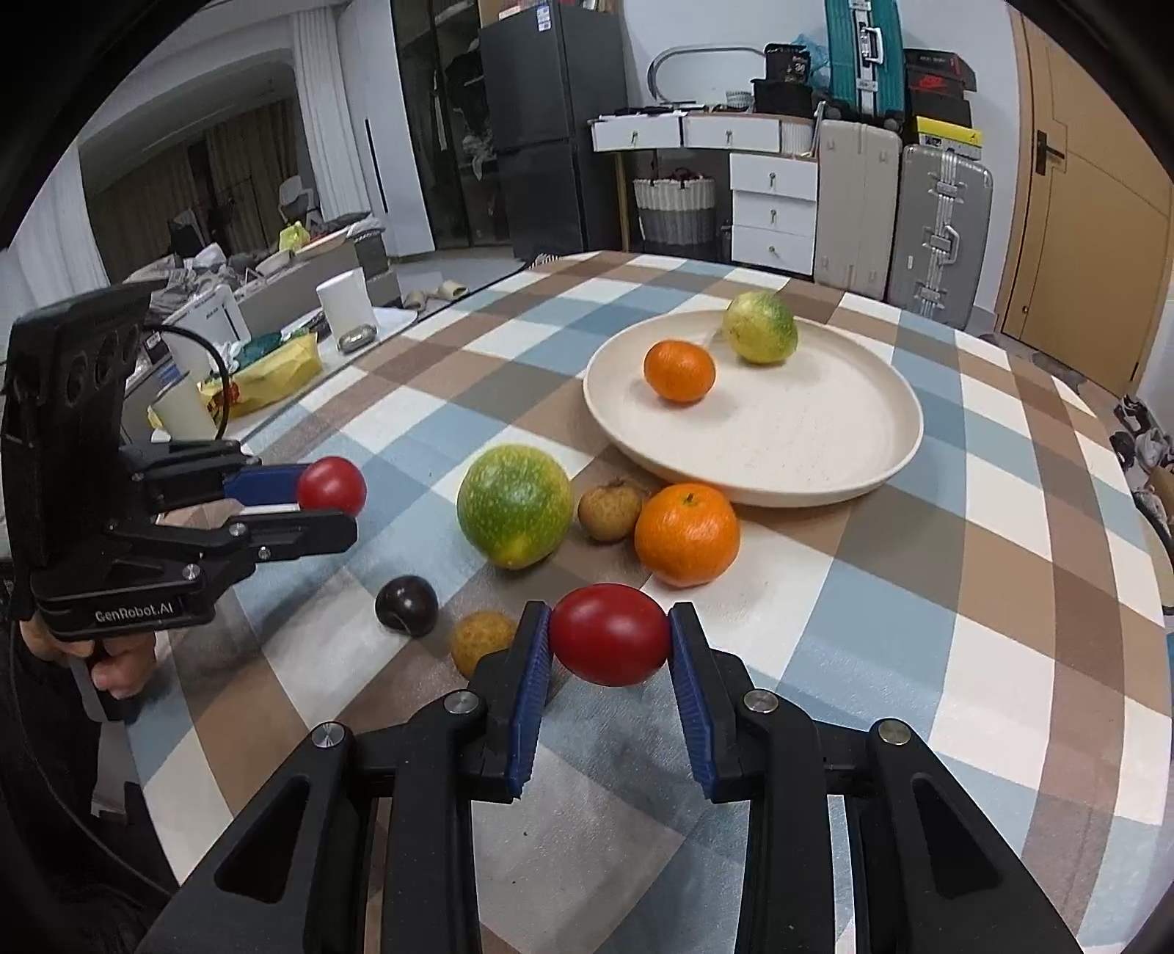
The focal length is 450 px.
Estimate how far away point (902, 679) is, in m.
0.14
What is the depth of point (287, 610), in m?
0.18
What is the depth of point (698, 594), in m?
0.18
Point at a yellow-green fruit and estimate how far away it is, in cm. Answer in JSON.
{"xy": [760, 329], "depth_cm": 26.1}
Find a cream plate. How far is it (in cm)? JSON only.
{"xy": [813, 428], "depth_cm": 23.6}
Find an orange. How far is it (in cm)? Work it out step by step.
Location: (687, 531)
Endpoints: (647, 567), (728, 501)
Apparent span = sqrt((728 - 647)**2 + (567 - 501)**2) = 104 px
Actual span ~ 3.9 cm
Depth = focal length * actual span / apparent span = 450 * 3.9 / 104 = 16.9 cm
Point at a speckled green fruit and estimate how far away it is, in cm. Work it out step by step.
Location: (515, 492)
Endpoints: (472, 464), (559, 544)
Apparent span = sqrt((559 - 472)**2 + (544 - 464)**2) = 118 px
Actual span ~ 4.6 cm
Depth = focal length * actual span / apparent span = 450 * 4.6 / 118 = 17.5 cm
